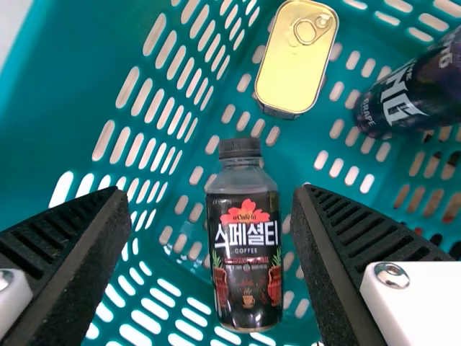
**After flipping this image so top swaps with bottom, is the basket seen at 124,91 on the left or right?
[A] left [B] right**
A

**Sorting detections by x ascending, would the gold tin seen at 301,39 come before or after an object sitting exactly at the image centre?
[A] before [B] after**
B

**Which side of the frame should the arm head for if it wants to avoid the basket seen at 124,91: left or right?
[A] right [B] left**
A

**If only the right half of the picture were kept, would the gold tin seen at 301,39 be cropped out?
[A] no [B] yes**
A

